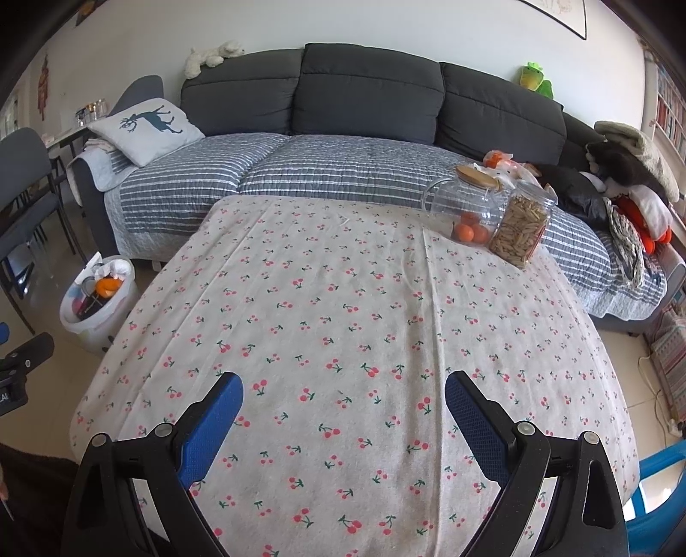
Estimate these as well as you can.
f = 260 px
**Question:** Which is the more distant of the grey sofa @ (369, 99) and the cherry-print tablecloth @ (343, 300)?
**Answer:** It's the grey sofa.

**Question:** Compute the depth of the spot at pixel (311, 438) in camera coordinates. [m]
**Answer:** Depth: 0.202 m.

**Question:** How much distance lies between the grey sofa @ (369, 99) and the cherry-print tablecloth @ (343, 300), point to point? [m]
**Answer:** I'd say 0.878 m.

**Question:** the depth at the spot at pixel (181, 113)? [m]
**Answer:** Roughly 0.699 m.

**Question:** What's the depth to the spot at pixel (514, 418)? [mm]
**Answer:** Around 213 mm.

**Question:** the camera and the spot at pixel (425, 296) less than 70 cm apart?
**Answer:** Yes

